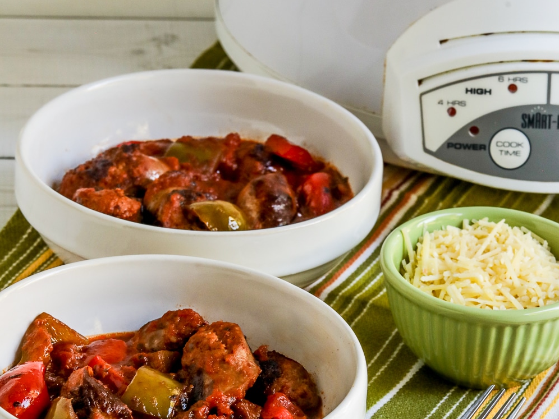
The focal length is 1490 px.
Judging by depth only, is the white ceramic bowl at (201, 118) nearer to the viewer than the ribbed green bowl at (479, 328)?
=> No.
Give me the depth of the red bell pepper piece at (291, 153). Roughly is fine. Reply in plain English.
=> The red bell pepper piece at (291, 153) sits 73cm from the camera.
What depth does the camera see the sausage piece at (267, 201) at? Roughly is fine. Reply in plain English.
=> The z-distance from the camera to the sausage piece at (267, 201) is 67cm.
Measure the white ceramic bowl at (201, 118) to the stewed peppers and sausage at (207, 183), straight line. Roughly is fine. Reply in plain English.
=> The distance separating the white ceramic bowl at (201, 118) and the stewed peppers and sausage at (207, 183) is roughly 7cm.
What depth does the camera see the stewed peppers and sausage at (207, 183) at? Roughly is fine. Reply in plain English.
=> The z-distance from the camera to the stewed peppers and sausage at (207, 183) is 71cm.
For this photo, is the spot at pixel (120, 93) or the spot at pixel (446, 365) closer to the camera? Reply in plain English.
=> Of the spot at pixel (120, 93) and the spot at pixel (446, 365), the lower depth value goes to the spot at pixel (446, 365).
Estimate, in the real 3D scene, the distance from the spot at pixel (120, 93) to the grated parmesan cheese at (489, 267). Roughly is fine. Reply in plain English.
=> The distance of the spot at pixel (120, 93) from the grated parmesan cheese at (489, 267) is about 22cm.
